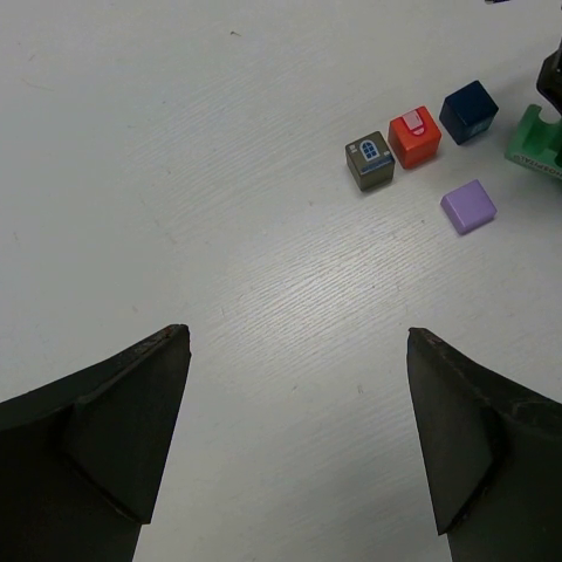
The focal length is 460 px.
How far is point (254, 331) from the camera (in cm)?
35.9
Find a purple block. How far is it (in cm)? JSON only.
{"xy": [470, 207], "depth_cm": 34.4}
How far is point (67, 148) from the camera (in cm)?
40.9
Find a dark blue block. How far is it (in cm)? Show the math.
Position in the image: (470, 111)
Opposite edges: (454, 93), (481, 133)
Apparent span = sqrt((481 - 454)^2 + (133 - 93)^2) = 48 px
Actual span ≈ 3.8 cm
Distance = focal length * actual span / apparent span = 460 * 3.8 / 48 = 36.4 cm
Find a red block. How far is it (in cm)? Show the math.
Position in the image: (415, 137)
Opposite edges: (403, 114), (426, 160)
Apparent span = sqrt((426 - 403)^2 + (160 - 114)^2) = 51 px
Actual span ≈ 4.1 cm
Distance = focal length * actual span / apparent span = 460 * 4.1 / 51 = 37.0 cm
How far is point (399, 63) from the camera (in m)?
0.388
